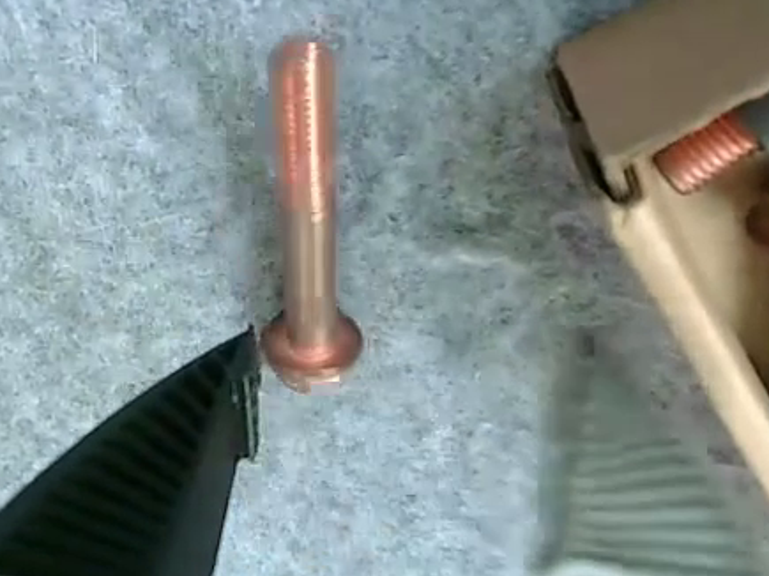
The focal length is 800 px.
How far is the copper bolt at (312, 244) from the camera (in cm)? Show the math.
Actual size ≈ 6.5 cm
Edge pixels: (312, 41), (312, 384)
Apparent size = 384 − 41 = 343 px
Distance = focal length × actual size ÷ apparent size = 800 × 6.5 ÷ 343 = 15.2 cm
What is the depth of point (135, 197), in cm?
16.2
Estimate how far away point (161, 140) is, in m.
0.155
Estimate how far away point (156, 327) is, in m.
0.176
